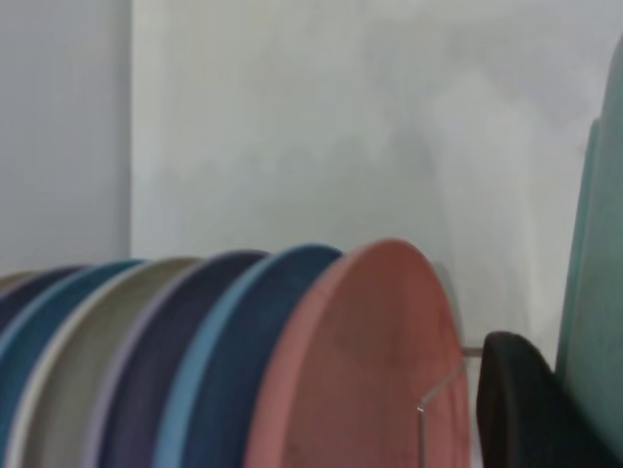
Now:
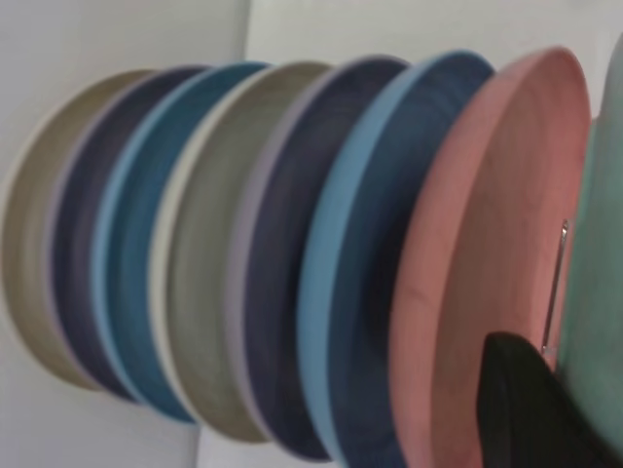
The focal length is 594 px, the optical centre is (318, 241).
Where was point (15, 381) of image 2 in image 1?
out of view
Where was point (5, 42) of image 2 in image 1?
out of view
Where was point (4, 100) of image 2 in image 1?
out of view
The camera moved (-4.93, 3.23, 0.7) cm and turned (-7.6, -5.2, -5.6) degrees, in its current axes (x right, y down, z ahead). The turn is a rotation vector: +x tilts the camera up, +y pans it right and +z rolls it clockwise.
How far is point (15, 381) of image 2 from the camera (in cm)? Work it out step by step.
In image 1: out of view, so can't triangulate
Depth by eye ≈ 46.1 cm
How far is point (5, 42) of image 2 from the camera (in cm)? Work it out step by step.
In image 1: out of view, so can't triangulate
Depth by eye ≈ 46.5 cm
